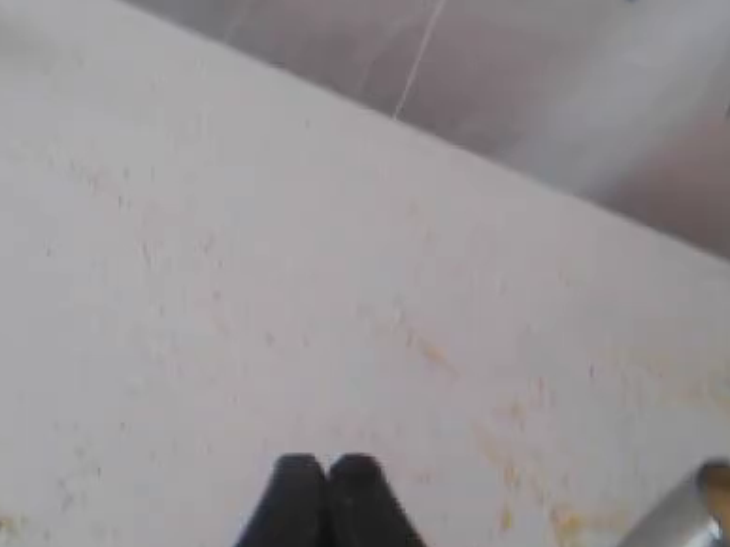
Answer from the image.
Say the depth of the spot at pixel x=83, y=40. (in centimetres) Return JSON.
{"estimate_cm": 60.7}
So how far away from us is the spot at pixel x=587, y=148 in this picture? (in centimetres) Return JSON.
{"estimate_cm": 78.3}
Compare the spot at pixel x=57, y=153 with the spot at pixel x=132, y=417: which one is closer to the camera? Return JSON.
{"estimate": "spot at pixel x=132, y=417"}
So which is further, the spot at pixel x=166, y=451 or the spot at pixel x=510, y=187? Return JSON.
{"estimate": "spot at pixel x=510, y=187"}
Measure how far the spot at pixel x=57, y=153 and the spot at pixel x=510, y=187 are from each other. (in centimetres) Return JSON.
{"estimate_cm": 35.4}
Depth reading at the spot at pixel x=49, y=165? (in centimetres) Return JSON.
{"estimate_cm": 47.0}
